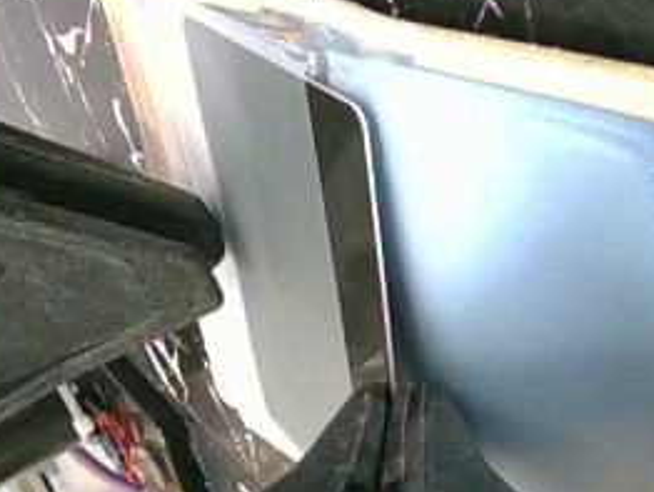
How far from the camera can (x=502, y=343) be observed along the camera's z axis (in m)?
0.126

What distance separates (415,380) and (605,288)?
0.050 meters

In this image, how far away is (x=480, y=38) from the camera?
113 mm

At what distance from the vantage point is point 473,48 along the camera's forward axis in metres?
0.112

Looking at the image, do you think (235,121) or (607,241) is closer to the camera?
(607,241)

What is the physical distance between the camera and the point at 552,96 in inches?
4.04

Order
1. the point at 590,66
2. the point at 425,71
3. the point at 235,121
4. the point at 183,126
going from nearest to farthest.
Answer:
the point at 590,66 < the point at 425,71 < the point at 235,121 < the point at 183,126

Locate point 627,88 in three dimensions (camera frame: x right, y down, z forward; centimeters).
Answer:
(2.9, -1.5, 9.4)

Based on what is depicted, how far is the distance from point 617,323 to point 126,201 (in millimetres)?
100

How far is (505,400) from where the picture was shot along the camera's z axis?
0.430 feet

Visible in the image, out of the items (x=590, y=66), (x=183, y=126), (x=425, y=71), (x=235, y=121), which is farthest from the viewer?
(x=183, y=126)

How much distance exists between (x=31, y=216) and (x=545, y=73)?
8.6 cm

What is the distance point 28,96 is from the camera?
0.306 m

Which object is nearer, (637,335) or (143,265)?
(637,335)

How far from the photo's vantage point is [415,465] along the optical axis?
10.6 centimetres

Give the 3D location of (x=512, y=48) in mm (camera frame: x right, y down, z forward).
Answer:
(21, -22, 108)

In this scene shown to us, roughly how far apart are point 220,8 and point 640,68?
8.0cm

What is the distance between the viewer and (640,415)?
4.27 inches

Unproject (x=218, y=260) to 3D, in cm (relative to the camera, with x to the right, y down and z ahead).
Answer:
(-2.0, 0.3, 18.7)

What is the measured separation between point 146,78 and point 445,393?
0.089 m

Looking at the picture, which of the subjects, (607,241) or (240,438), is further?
(240,438)

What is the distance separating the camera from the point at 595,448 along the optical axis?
11.9 centimetres

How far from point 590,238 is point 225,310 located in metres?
0.113
